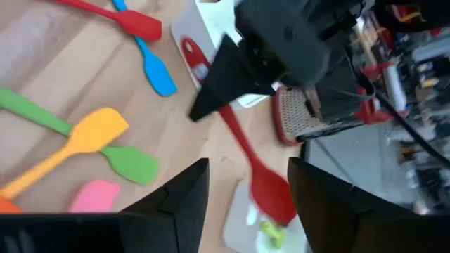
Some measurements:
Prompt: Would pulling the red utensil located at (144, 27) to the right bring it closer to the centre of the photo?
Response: yes

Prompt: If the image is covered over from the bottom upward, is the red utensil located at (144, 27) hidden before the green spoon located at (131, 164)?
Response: no

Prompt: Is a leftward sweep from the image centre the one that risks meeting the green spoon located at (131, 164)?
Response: yes

